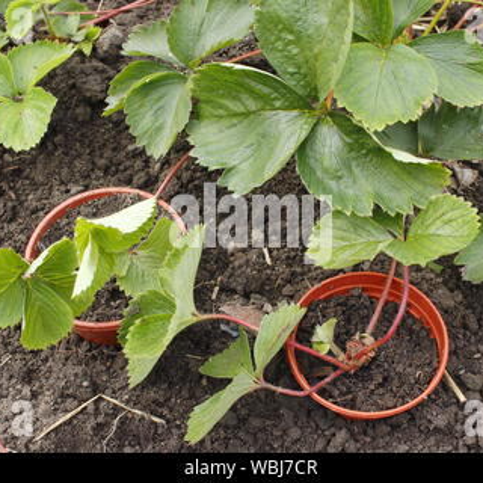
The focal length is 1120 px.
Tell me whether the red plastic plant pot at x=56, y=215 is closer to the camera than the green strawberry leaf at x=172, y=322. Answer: no
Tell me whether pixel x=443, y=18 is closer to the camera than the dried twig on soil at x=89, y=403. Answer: no
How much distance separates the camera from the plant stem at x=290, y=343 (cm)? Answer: 62.4
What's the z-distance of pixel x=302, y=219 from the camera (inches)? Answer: 27.6
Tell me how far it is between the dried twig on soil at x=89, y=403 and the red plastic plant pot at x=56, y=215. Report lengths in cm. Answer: 11.8
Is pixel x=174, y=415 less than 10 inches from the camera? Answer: no
